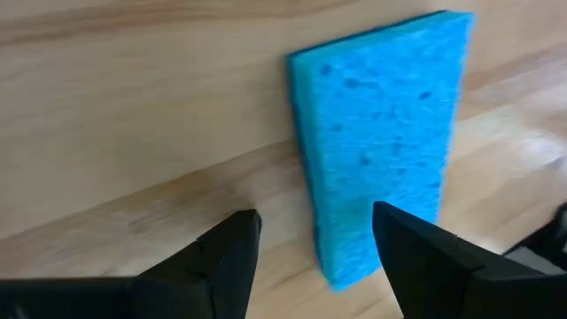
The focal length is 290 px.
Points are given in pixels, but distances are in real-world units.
Q: What is the direct line distance between the spot at column 70, row 94 and the spot at column 255, row 50? Use a full sentence.
A: The estimated distance from the spot at column 255, row 50 to the spot at column 70, row 94 is 1.7 inches.
Q: So how far away from us is the spot at column 255, row 50 in this picture? Use a full sentence.
A: The distance between the camera and the spot at column 255, row 50 comes out to 2.8 inches.
Q: What depth would a depth sensor at the camera report for the spot at column 70, row 94? Use a full sentence.
A: The image puts the spot at column 70, row 94 at a depth of 2.4 inches.
Q: How far off is the spot at column 131, row 139 from whoever took this picture? Use a full sentence.
A: Relative to the camera, the spot at column 131, row 139 sits at a depth of 2.8 inches.
Q: What's the distance from my viewpoint to the spot at column 72, row 163? Use a full sentence.
A: The depth of the spot at column 72, row 163 is 2.7 inches.
Q: The spot at column 82, row 89 is how far from the camera? Use a full sentence.
A: The distance between the camera and the spot at column 82, row 89 comes out to 2.4 inches.
Q: What depth does the camera see the spot at column 102, row 171 at? Use a full sentence.
A: From where the picture was taken, the spot at column 102, row 171 is about 2.8 inches away.
